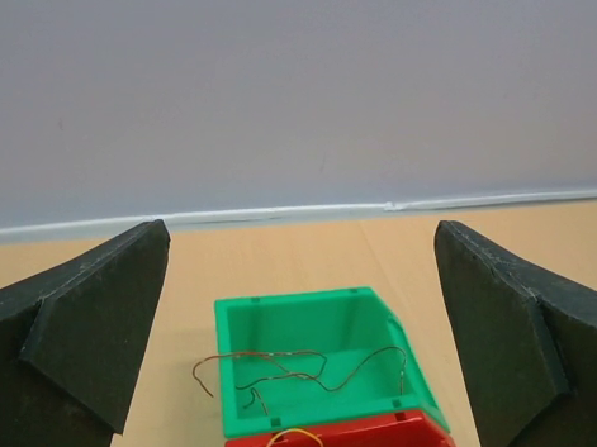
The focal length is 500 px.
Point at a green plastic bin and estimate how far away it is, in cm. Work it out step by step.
Pixel: (344, 324)
Endpoints: (329, 291), (333, 421)
Apparent size = √((333 - 329)² + (421 - 291)²) = 130 px
Physical size ≈ 10.5 cm
Distance from the camera = focal length × physical size / apparent size = 500 × 10.5 / 130 = 40.4 cm
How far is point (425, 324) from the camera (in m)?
0.525
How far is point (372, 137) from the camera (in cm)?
64.4
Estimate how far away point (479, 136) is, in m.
0.688
